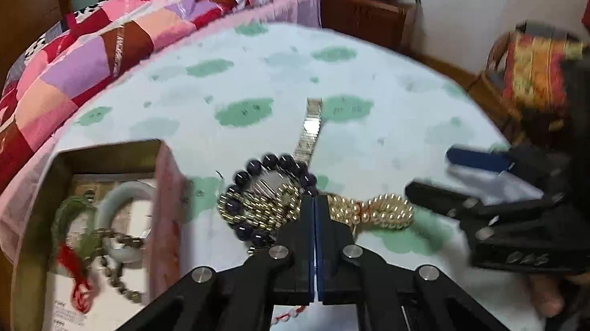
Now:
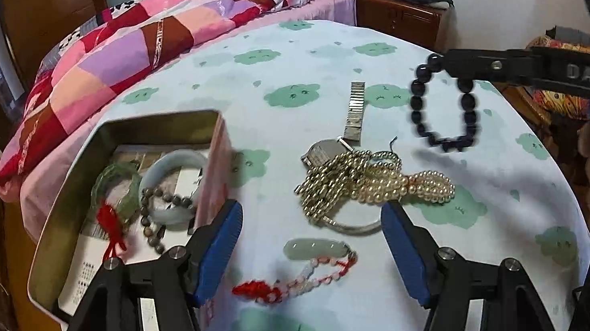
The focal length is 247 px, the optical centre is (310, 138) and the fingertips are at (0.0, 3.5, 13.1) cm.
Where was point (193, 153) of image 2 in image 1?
[142, 185]
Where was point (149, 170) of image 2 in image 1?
[102, 205]
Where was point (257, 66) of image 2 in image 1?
[210, 79]
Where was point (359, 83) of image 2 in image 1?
[315, 101]
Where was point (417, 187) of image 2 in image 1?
[371, 214]
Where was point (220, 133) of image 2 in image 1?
[166, 163]
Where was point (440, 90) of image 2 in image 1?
[403, 99]
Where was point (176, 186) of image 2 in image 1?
[129, 220]
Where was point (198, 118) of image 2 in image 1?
[144, 147]
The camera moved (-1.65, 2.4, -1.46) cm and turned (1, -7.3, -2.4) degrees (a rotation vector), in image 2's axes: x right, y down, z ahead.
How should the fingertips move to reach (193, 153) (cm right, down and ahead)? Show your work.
In image 1: (142, 185)
Lens distortion: too large to triangulate
Depth by eye ≈ 20.1 cm
Right of the camera ≈ -10.3 cm
Down from the camera ≈ 1.3 cm
From the fingertips = (right, down, depth) - fingertips = (-10.3, 1.3, 20.1) - (0.0, 3.5, 13.1) = (-10.3, -2.2, 7.0) cm
Between the fingers? no
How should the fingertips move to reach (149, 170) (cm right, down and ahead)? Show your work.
In image 1: (102, 205)
Lens distortion: too large to triangulate
Depth by eye ≈ 18.4 cm
Right of the camera ≈ -14.3 cm
Down from the camera ≈ 2.8 cm
From the fingertips = (right, down, depth) - fingertips = (-14.3, 2.8, 18.4) - (0.0, 3.5, 13.1) = (-14.3, -0.7, 5.3) cm
Between the fingers? no
